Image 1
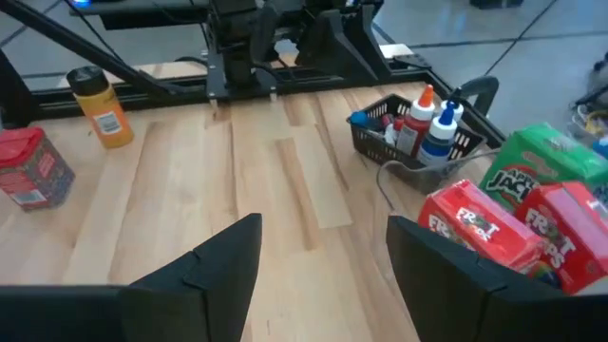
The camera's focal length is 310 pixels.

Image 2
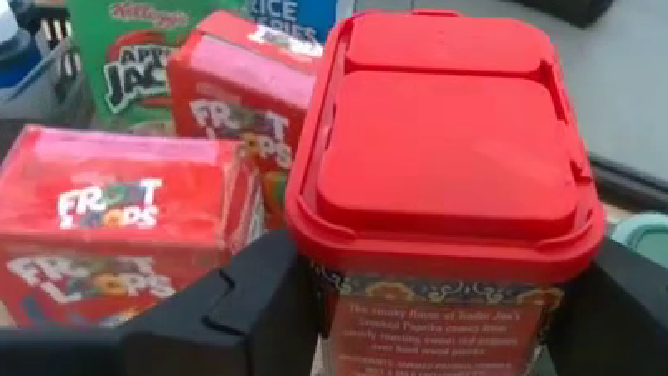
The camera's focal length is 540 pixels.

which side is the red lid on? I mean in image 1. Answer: Left.
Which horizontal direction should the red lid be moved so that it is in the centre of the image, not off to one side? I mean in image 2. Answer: Left.
